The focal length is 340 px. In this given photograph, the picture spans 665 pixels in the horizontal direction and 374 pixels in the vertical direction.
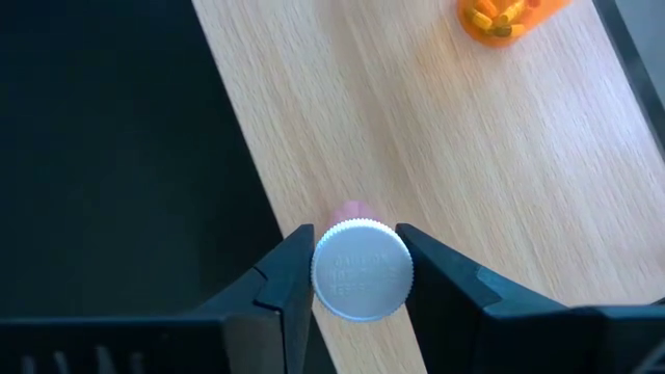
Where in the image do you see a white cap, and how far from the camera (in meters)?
(363, 271), 0.087 meters

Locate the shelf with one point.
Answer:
(416,125)

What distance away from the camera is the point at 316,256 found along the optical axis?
0.087 metres

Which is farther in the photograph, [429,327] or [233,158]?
[233,158]

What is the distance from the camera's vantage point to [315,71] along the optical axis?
16.2 centimetres

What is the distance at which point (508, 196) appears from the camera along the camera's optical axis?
169 millimetres

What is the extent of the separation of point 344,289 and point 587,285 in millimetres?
156

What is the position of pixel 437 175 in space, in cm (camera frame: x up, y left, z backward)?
(0.6, -5.2, -16.5)

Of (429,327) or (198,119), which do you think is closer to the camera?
(429,327)

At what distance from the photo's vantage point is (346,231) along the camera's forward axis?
87 millimetres

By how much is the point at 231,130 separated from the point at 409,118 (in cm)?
8.9

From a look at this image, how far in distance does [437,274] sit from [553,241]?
0.131m

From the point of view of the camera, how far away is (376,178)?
0.162 metres

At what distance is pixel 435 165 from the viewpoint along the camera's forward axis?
0.166m

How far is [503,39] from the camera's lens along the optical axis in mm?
167

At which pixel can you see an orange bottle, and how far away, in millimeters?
[509,16], 153 millimeters

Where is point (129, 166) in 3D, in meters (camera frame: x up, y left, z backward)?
(0.011, 0.103, -0.170)

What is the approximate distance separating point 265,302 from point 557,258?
16.8cm

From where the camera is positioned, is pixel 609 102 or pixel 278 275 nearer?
pixel 278 275

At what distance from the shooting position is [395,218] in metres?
0.162
